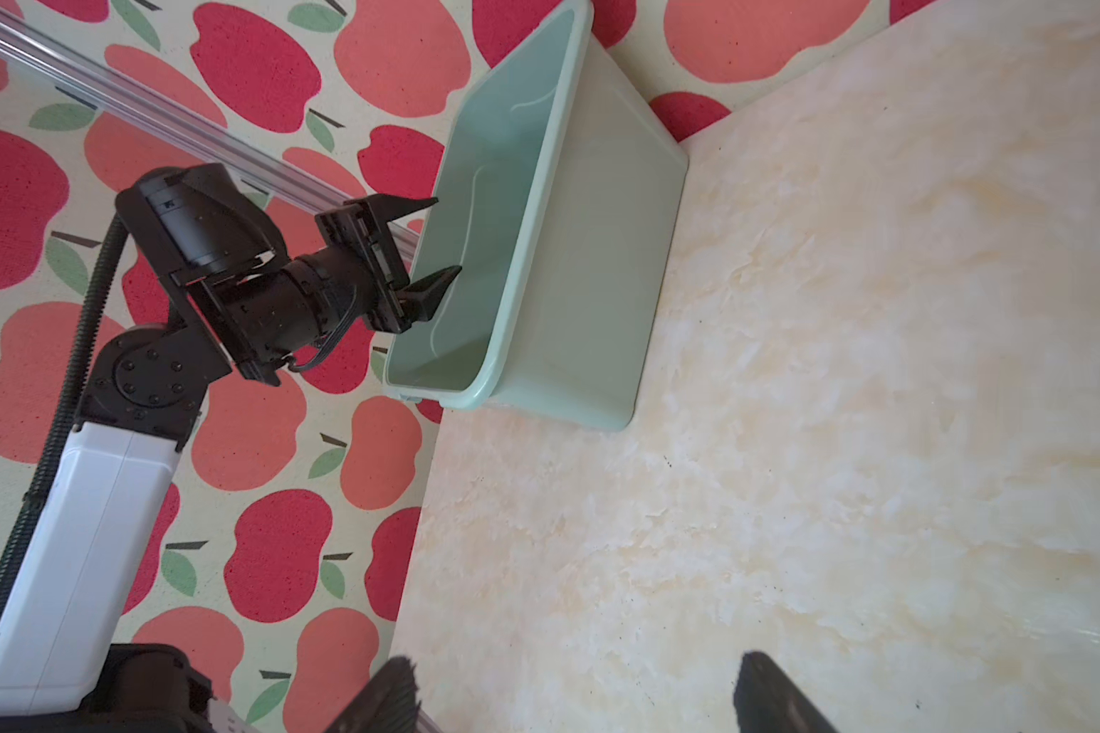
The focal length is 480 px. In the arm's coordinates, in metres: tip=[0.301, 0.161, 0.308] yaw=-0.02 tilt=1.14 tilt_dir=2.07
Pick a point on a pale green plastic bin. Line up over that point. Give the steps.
Pale green plastic bin: pixel (587, 258)
Spot straight below the gripper: (941, 656)
Offset right in the picture ≈ -0.157 m
Offset up in the picture ≈ 0.306 m
Picture right, in the arm's axes = (cos(yaw), sin(yaw)) = (cos(-0.02), sin(-0.02)) = (1.000, -0.020)
Picture up, in the arm's axes = (-sin(yaw), cos(yaw)) = (0.020, 1.000)
Move = offset right × picture right + offset up × picture up = -0.157 × (1.000, -0.020) + 0.306 × (0.020, 1.000) = (-0.151, 0.309) m
Goal = tip + move = (0.301, 0.161) + (-0.151, 0.309) = (0.150, 0.470) m
Length of the move = √((-0.151)² + 0.309²) = 0.344 m
Lined up before the move (within 0.02 m)? 0.344 ≥ 0.02, so no
